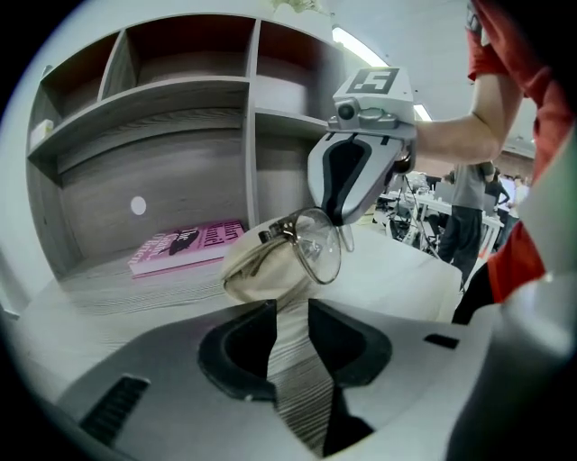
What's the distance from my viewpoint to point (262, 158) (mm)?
353 millimetres.

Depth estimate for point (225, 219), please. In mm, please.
368 millimetres.

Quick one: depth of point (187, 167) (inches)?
10.9 inches.

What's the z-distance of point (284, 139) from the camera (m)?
0.354 metres.

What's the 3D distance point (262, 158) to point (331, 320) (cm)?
39.7 centimetres.

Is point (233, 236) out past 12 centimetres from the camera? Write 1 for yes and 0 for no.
1

